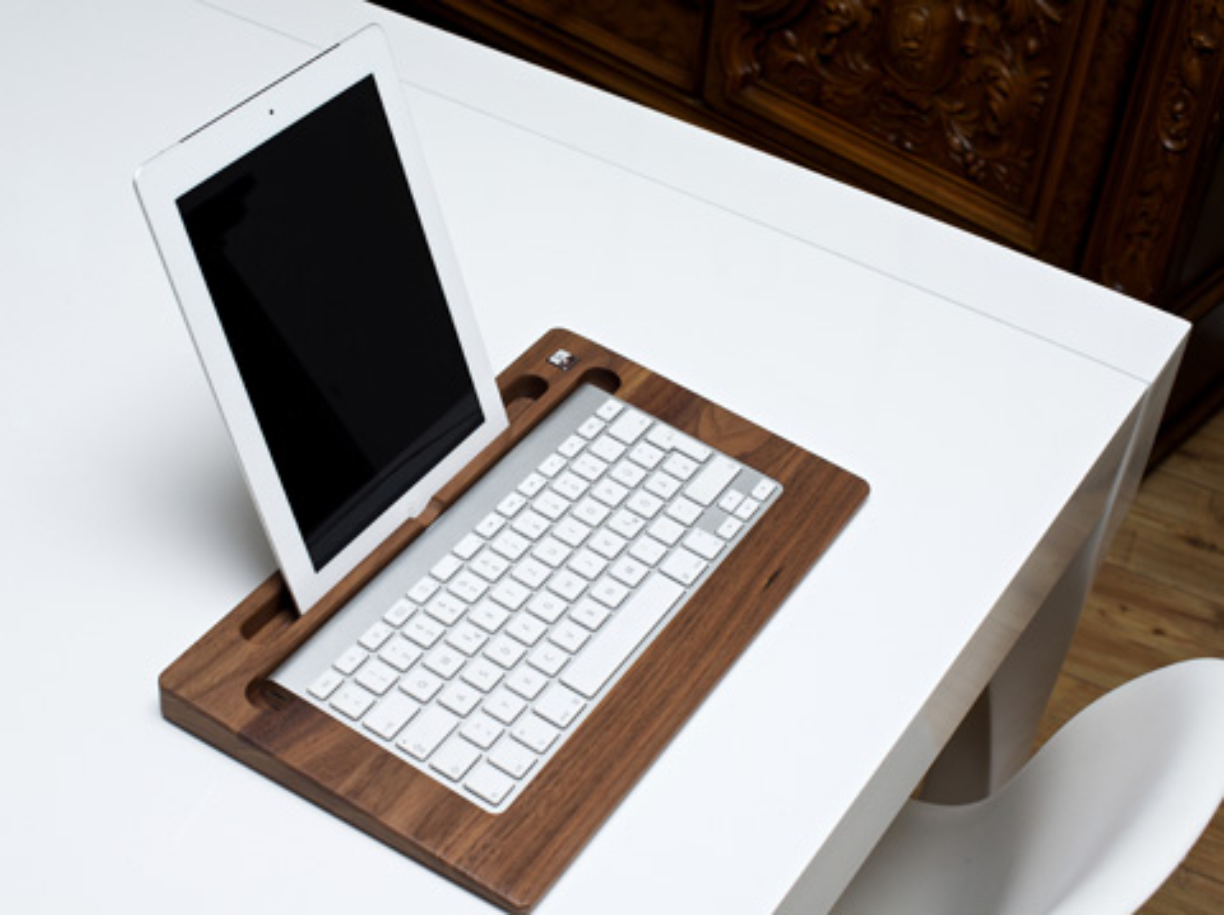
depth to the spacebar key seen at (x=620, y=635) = 48.0 inches
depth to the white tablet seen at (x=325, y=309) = 47.9 inches
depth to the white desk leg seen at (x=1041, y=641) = 61.1 inches
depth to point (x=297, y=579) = 47.4 inches
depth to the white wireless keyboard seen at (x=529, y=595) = 48.5 inches
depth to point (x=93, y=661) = 47.4 inches
